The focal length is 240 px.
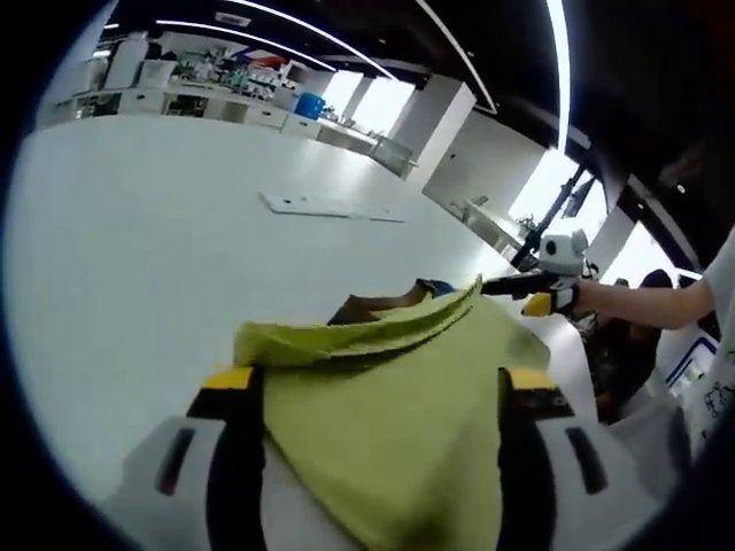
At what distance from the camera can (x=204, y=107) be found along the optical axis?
273.4 cm

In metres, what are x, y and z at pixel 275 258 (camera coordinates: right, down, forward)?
(-0.093, -0.009, 0.205)

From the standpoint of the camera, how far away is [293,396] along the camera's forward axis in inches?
4.51

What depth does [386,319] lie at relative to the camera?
0.634ft

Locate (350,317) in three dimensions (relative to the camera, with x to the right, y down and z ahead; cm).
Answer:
(-2.1, 3.8, 18.6)

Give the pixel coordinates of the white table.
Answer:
(138, 230)

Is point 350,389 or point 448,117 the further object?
point 448,117

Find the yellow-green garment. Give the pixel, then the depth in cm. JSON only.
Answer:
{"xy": [391, 425], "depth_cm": 12.6}

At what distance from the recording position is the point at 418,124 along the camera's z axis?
153.11 inches

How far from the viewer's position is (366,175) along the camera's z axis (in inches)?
27.90

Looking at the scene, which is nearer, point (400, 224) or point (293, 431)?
point (293, 431)

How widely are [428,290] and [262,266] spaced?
0.620 ft

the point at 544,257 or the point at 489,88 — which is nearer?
the point at 544,257

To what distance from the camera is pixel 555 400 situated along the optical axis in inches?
2.44

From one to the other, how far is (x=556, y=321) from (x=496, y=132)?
5148 millimetres

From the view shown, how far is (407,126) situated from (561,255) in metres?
4.608

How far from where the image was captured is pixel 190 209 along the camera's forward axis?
7.47 inches

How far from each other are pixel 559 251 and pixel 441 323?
0.828 ft

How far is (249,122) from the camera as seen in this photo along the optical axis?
1564 mm
